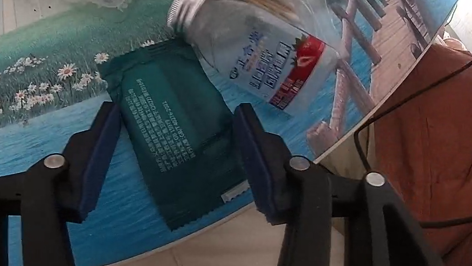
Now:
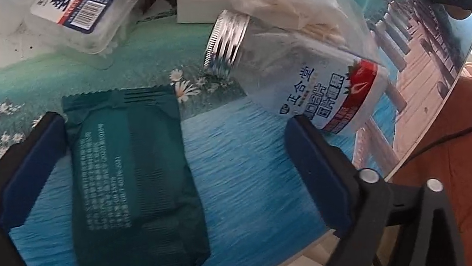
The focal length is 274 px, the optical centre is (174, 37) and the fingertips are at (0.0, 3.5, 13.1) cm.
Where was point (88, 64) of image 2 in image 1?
[105, 19]
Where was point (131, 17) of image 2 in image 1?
out of view
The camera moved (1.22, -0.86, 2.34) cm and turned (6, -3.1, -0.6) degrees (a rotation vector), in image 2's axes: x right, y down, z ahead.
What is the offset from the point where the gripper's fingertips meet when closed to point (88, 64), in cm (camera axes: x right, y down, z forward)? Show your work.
In image 1: (105, 19)
Lens distortion: small
Corrected for the turn = (105, 19) rotated by (-6, 3.1, 0.6) degrees = (121, 47)
Shift in x = 121 - 88 = 33 px
Pixels from centre = 121 - 174 = -53 px
Depth = (focal length * move right - pixels from centre * move ahead) / shift = (274 * 1.22 - (-53) * 2.34) / 33 = (334.28 - (-124.02)) / 33 = 458.3 / 33 = 13.9 cm
Right of the camera ≈ -4.6 cm
Down from the camera ≈ 1.4 cm
From the fingertips = (right, down, depth) - fingertips = (-4.6, 1.4, 13.9) - (0.0, 3.5, 13.1) = (-4.6, -2.1, 0.8) cm
Between the fingers? maybe
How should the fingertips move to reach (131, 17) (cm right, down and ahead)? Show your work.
In image 1: out of view, so can't triangulate
Depth ≈ 14.0 cm
Right of the camera = (x - centre x) * depth / focal length = (131 - 174) * 14.0 / 274 = -2.2 cm
Down from the camera = (y - centre y) * depth / focal length = (17 - 37) * 14.0 / 274 = -1.0 cm
From the fingertips = (right, down, depth) - fingertips = (-2.2, -1.0, 14.0) - (0.0, 3.5, 13.1) = (-2.2, -4.5, 0.9) cm
Between the fingers? no
